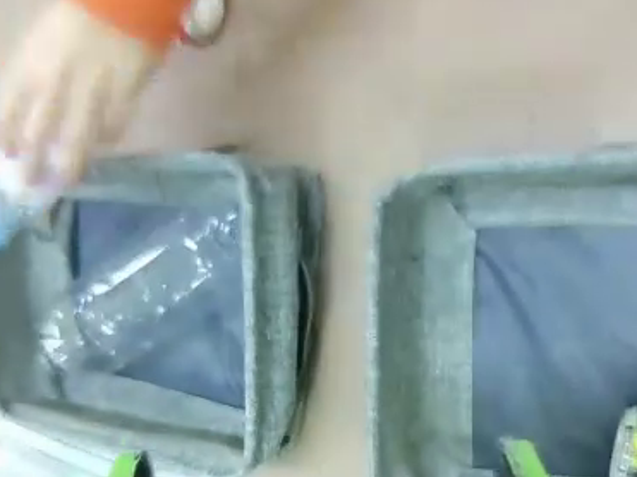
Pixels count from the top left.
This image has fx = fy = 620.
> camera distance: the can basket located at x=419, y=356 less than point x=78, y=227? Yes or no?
Yes.
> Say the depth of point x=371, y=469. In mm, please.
Around 335 millimetres.
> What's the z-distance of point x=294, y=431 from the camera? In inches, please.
Around 17.7 inches.
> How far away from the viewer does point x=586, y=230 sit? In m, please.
Around 0.359 metres.
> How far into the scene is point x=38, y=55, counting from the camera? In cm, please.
Around 33.7 centimetres.
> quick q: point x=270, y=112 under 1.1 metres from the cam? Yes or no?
Yes.
